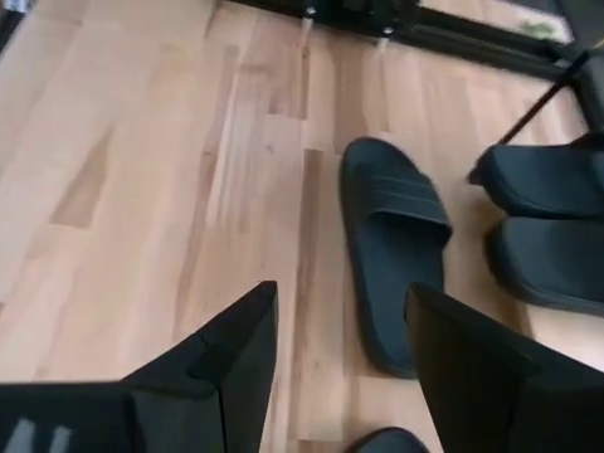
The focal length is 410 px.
Taking depth into account, the spot at pixel <150, 310> and the spot at pixel <34, 146> are 19.2 cm apart.
From the spot at pixel <244, 52> to the spot at pixel <409, 205> it is 28.7 cm.
Seen from the camera, the spot at pixel <409, 205> lies at a depth of 36.0 cm.
Along the optical axis, the spot at pixel <244, 52> lies beyond the spot at pixel <34, 146> by 12.2 cm.
